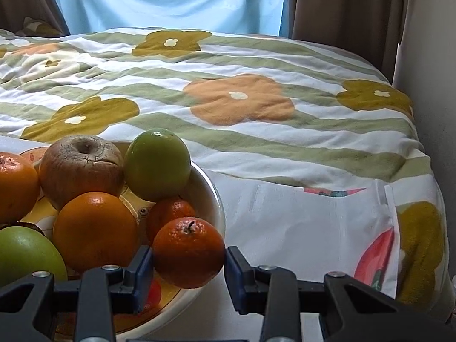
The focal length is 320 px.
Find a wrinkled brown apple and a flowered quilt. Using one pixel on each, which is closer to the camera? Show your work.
Wrinkled brown apple: at (76, 165), depth ≈ 22.1 cm
Flowered quilt: at (277, 109), depth ≈ 73.6 cm
Comparison: 22.1 < 73.6
Answer: wrinkled brown apple
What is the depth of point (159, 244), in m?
0.14
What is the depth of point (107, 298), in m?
0.08
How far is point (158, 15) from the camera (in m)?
1.44
